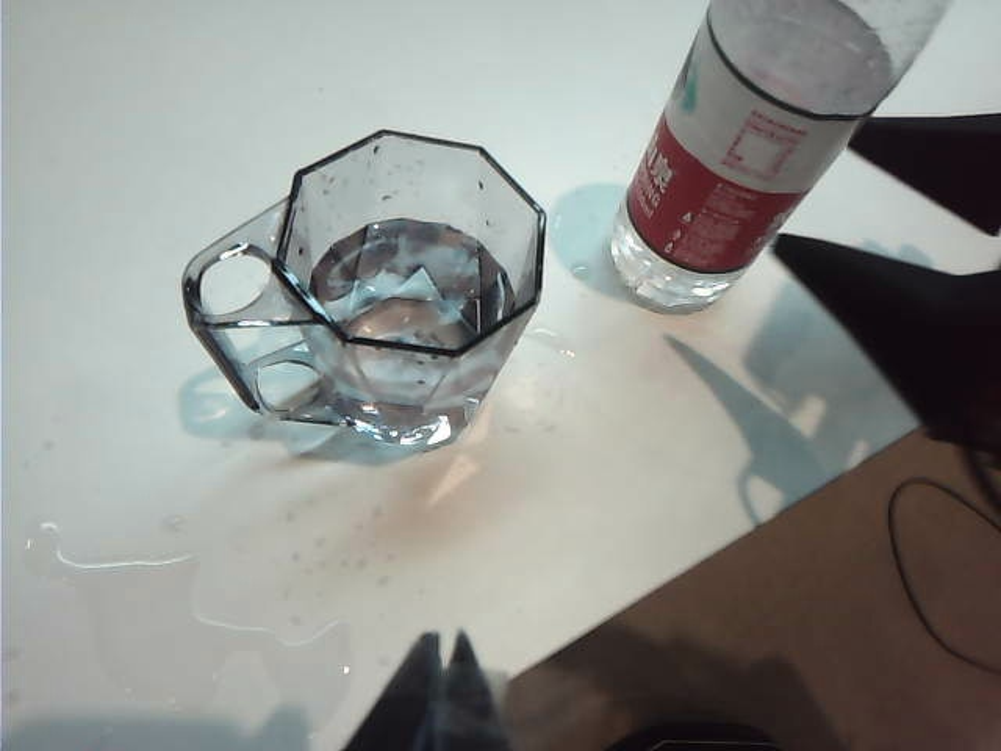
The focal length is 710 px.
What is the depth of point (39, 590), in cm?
24.7
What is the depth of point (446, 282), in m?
0.28
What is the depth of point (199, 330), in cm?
20.7
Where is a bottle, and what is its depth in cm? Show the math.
Location: (735, 157)
Opposite edges: (684, 63), (823, 173)
Size in the image = √((823 − 684)² + (173 − 63)²) = 177 px
True size ≈ 6.2 cm
Distance = focal length × true size ÷ size in the image = 710 × 6.2 ÷ 177 = 24.9 cm
